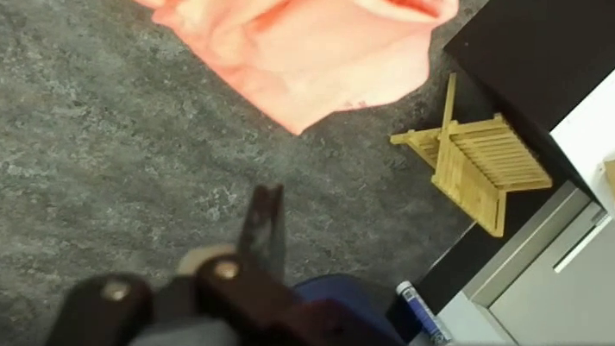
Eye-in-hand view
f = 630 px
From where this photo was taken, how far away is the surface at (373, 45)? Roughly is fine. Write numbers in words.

Thirty-three centimetres

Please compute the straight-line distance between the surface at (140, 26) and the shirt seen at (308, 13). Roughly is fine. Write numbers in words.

One hundred fourteen centimetres

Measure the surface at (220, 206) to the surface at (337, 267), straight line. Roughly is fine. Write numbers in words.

Fifty-seven centimetres

